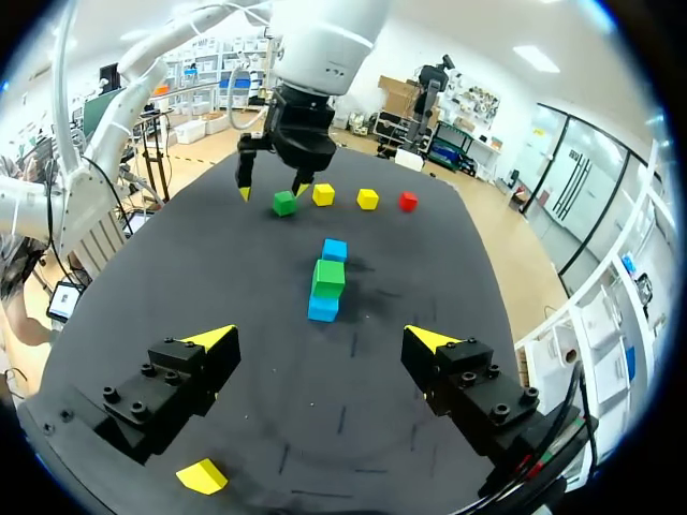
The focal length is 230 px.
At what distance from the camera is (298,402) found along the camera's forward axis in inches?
7.35

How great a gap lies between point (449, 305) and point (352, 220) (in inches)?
8.86

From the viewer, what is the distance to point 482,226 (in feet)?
6.975

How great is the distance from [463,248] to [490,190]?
394.1 centimetres

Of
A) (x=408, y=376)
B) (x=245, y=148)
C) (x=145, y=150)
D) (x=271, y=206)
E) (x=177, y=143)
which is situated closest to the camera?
(x=408, y=376)

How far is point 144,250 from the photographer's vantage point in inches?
10.49

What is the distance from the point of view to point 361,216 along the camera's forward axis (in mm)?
429

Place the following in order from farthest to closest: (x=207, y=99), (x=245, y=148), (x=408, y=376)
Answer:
(x=207, y=99), (x=245, y=148), (x=408, y=376)

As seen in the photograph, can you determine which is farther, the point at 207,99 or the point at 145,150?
the point at 207,99

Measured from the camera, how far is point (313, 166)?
24.5 centimetres

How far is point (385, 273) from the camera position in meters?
0.336

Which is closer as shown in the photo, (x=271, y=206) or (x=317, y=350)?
(x=317, y=350)

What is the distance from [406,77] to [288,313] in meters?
4.127

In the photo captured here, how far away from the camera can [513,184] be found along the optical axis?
10.345 ft

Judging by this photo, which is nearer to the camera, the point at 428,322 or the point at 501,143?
the point at 428,322

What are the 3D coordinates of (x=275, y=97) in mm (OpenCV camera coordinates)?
(-65, -186, 226)

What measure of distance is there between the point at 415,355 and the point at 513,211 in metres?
4.192

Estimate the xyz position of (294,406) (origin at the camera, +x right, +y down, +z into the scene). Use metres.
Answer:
(-0.033, 0.154, 0.183)

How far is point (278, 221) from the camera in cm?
37.0

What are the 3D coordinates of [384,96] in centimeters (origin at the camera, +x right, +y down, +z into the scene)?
(95.6, -261.9, 313.4)

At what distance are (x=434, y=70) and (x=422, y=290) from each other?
2547 millimetres

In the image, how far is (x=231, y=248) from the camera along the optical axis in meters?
0.310

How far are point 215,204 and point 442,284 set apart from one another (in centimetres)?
42.1
